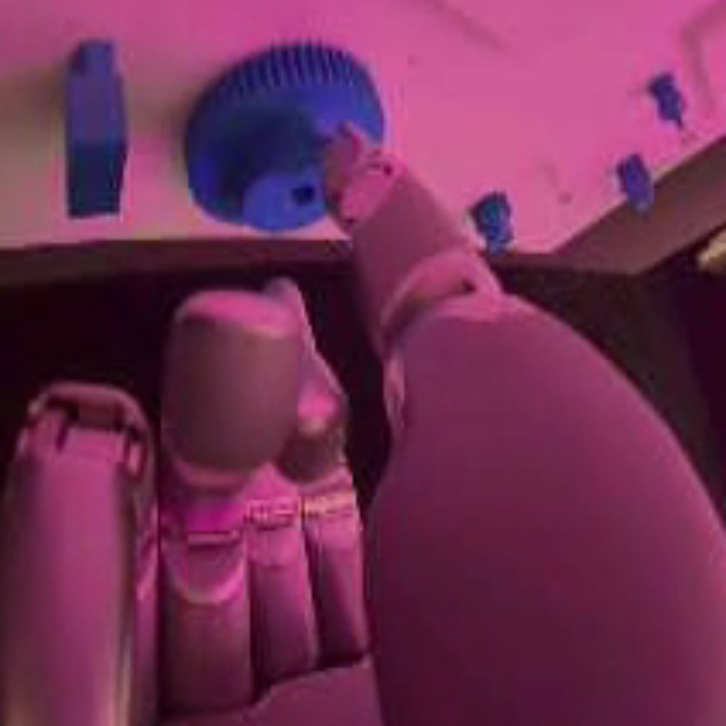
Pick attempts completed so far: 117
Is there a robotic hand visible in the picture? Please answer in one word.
Yes
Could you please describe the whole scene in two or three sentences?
A robotic hand reaches toward the edge of a light surface, with one of its digits at a round, ridged blue part. A blue block-like piece stands to the left of that part, and three small blue pieces sit to the right. The whole view has a strong pink tint, and the area below the surface is dark.
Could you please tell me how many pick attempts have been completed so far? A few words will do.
117 pick attempts
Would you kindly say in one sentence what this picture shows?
The picture shows a robotic hand next to a blue gear and several other blue pieces on a light surface, all under pinkish light.
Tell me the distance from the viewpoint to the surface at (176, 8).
8.7 centimetres
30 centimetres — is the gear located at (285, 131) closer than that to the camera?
Yes
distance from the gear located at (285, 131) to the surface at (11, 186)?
7.8 centimetres
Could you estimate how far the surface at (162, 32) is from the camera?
9.0 centimetres
